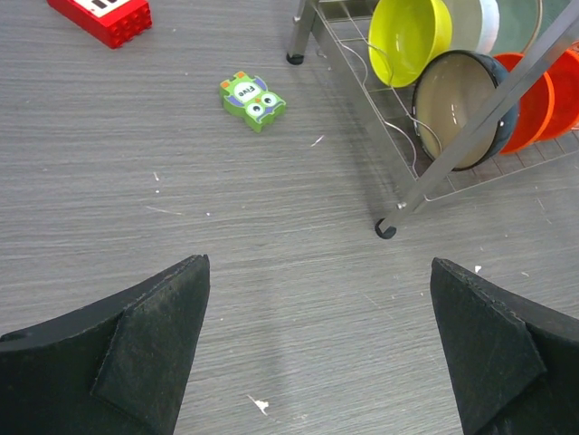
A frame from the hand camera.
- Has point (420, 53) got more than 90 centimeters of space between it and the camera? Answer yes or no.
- no
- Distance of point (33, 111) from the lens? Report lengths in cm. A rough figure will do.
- 42 centimeters
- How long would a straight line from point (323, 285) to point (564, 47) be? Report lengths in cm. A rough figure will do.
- 28 centimeters
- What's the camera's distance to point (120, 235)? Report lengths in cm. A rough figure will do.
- 38 centimeters
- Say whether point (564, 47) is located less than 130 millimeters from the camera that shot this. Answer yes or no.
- no
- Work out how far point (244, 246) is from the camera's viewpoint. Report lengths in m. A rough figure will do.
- 0.40 meters
